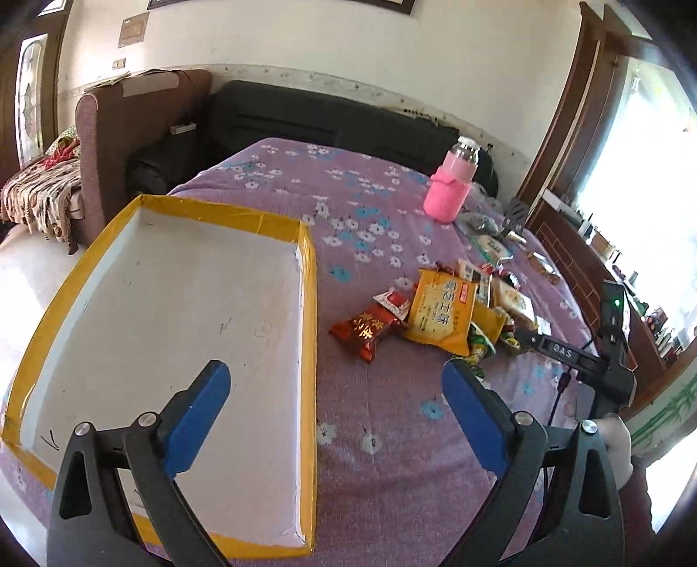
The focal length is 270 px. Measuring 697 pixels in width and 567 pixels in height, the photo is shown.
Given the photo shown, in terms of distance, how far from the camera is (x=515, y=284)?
416 mm

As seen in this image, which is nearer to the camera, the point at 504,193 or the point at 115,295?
the point at 115,295

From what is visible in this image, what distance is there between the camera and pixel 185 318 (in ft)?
0.706

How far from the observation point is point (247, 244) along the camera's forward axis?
30.6 cm

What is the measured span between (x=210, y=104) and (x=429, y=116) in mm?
1377

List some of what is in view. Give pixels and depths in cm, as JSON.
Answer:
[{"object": "orange cracker pack", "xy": [442, 311], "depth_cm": 27.4}, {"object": "red packet", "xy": [365, 330], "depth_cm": 24.5}, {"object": "dark sofa", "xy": [331, 118], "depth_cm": 130.7}]

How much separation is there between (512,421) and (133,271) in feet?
1.046

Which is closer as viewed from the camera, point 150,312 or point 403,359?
point 150,312

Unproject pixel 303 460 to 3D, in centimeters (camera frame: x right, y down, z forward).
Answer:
(-2.0, 11.3, 14.7)

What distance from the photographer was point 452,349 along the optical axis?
0.256 m

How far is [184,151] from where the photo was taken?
110.3cm

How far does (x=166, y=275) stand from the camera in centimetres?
23.7

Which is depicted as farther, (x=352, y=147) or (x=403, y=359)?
(x=352, y=147)

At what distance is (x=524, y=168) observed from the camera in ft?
4.862

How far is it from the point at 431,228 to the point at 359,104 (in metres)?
1.249

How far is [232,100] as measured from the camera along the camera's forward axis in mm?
1224

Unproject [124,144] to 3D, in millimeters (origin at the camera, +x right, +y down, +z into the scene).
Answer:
(-992, -665, 836)

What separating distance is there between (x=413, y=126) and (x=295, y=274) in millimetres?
1462
